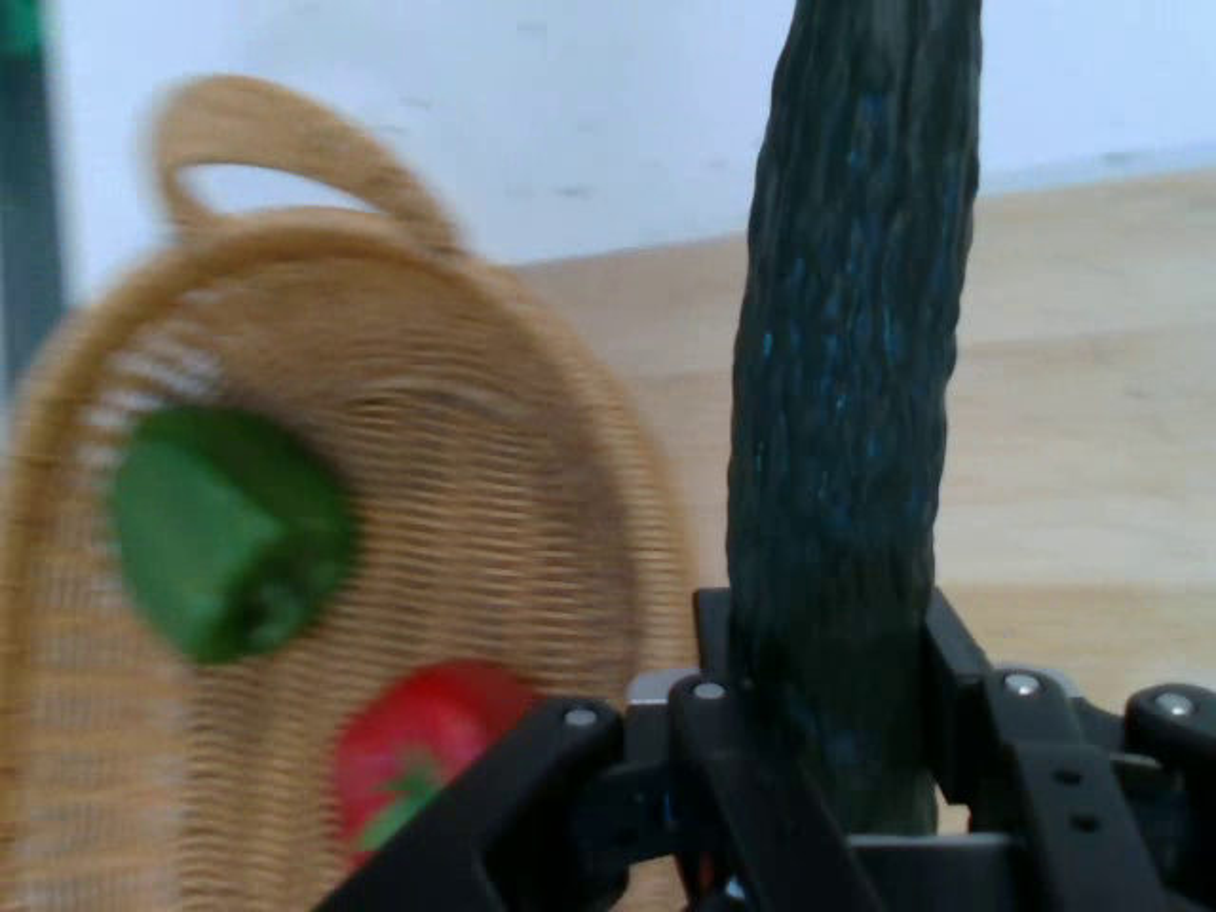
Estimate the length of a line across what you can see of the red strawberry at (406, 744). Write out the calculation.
Real span: about 6.4 cm
Endpoints: (333, 812), (494, 665)
Span in pixels = sqrt((494 - 333)^2 + (812 - 665)^2) = 218 px
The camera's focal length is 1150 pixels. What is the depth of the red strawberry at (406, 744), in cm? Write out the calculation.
Distance = focal length * real span / span in pixels = 1150 * 6.4 / 218 = 33.8 cm
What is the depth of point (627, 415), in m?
0.315
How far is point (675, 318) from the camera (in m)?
0.396
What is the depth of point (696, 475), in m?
0.388
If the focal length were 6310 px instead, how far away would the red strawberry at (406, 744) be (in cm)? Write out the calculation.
Distance = focal length * real span / span in pixels = 6310 * 6.4 / 218 = 185.2 cm
